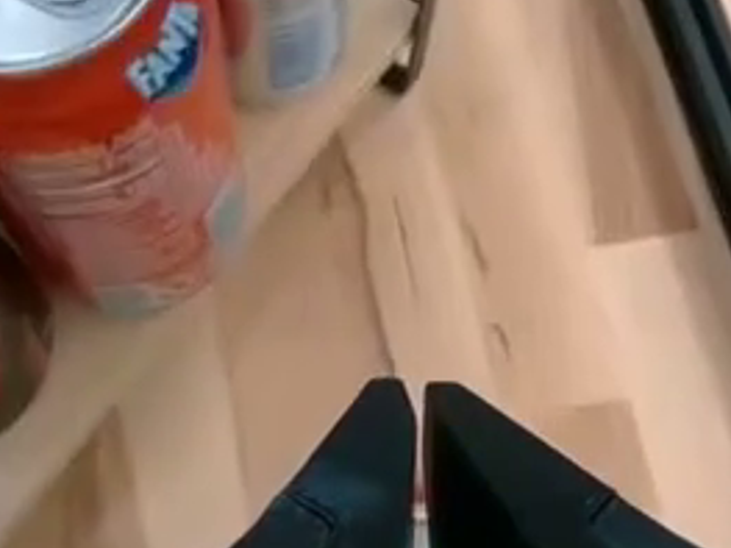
Give the depth of the point at (687, 68) relative to the camera. [mm]
Answer: 343mm
Work out how far the point at (301, 26) is from the camera's viewpoint. [mm]
Answer: 251mm
In this picture, how far from the camera is the point at (143, 426)? [mm]
Answer: 296mm
Can you tell if the point at (4, 18) is closer to the camera than the point at (496, 357)? (Y/N)
Answer: Y
How far away from the viewer does the point at (148, 318) sit? [mm]
Answer: 256mm
What's the depth of the point at (490, 9) in this frame? [mm]
Answer: 360mm
